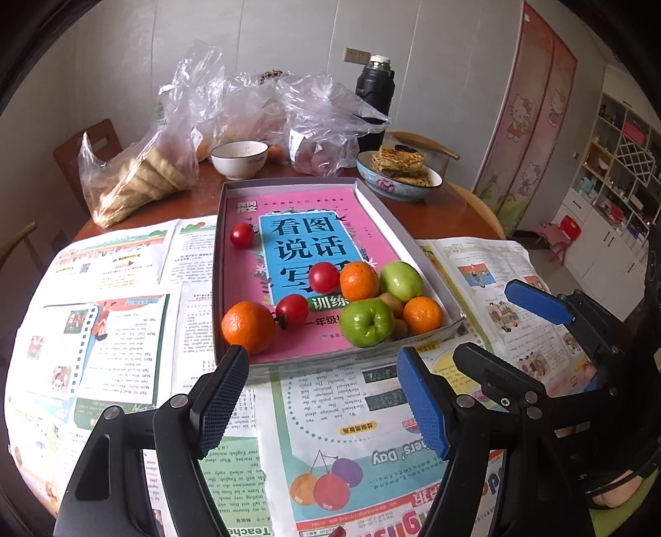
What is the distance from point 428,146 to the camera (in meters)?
1.129

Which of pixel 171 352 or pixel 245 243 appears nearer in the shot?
pixel 171 352

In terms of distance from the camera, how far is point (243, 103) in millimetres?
388

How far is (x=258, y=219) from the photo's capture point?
13.48 inches

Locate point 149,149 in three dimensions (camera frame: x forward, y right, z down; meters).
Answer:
(0.284, -0.271, -0.205)

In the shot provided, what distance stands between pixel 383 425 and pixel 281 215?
0.295m

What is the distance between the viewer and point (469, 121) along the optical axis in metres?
1.106

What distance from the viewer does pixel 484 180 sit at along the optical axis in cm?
142.8

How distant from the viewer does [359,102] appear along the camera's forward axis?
0.448 metres

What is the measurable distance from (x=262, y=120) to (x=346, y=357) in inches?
20.02

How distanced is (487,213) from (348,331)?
58.4 cm

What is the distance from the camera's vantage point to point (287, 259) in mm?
288

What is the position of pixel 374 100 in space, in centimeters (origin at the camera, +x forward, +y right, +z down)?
(52.0, 12.4, -46.4)

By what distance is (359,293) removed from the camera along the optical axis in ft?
0.760

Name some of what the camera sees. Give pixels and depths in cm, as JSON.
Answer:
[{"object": "orange", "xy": [248, 326], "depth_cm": 17.8}, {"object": "pink book", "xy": [298, 210], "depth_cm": 36.8}, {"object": "shallow grey box lid", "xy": [413, 243], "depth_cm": 29.5}, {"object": "lighter green apple", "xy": [401, 280], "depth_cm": 23.9}, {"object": "tomato", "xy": [291, 310], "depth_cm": 21.3}]

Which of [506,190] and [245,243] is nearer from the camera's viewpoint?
[245,243]

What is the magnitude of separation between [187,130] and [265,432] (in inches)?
18.15

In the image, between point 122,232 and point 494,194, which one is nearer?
point 122,232
